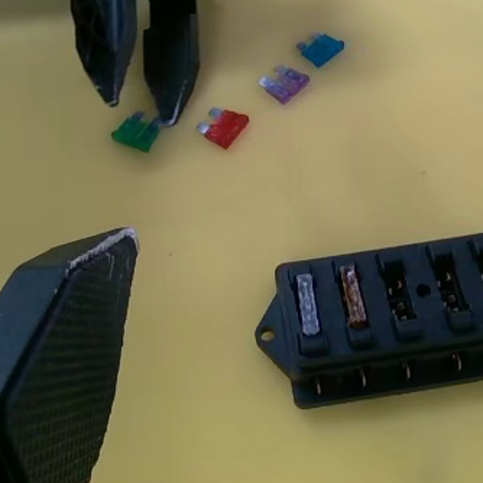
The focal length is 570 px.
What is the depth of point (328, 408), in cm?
20.0
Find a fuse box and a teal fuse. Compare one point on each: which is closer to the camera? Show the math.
Fuse box: at (417, 317), depth ≈ 18.6 cm
Teal fuse: at (321, 48), depth ≈ 28.7 cm
Compare the depths: 18.6 < 28.7
Closer: fuse box
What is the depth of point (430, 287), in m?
0.193
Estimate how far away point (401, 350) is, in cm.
18.1
